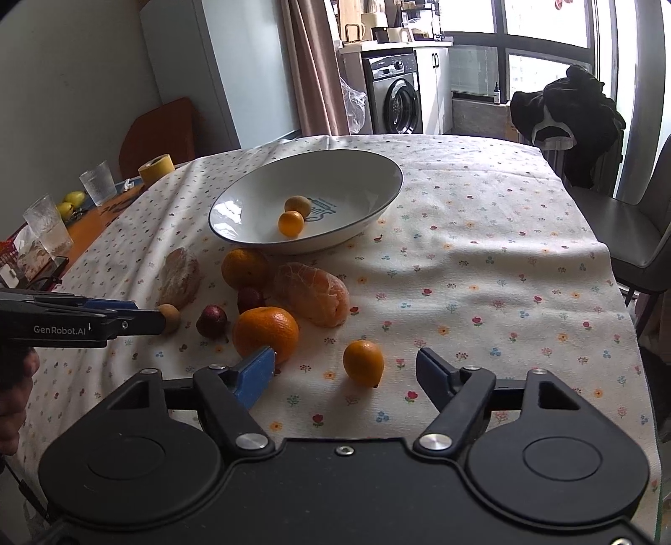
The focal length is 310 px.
The distance from the camera to the spot at pixel (x=181, y=344) is 23.1 cm.
The depth of the spot at pixel (x=437, y=327) is 20.9 cm.
From the lens, the spot at pixel (x=373, y=310) is about 22.9 cm away.
Of the spot at pixel (x=198, y=84) and the spot at pixel (x=139, y=216), the one with the larger depth is the spot at pixel (x=198, y=84).
Relative to the camera, the spot at pixel (x=270, y=101) sits at a depth of 108.7 cm.
Going straight from the spot at pixel (x=373, y=310) to the spot at pixel (x=198, y=84) covers 119.6 cm.
The camera depth at the spot at pixel (x=298, y=255) is 27.8 cm.
